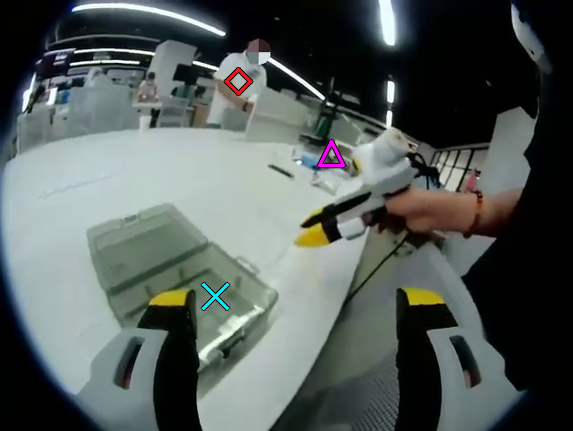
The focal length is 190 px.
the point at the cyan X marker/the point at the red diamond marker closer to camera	The point at the cyan X marker
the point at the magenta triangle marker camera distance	124.8 centimetres
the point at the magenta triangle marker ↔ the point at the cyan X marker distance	119.7 centimetres
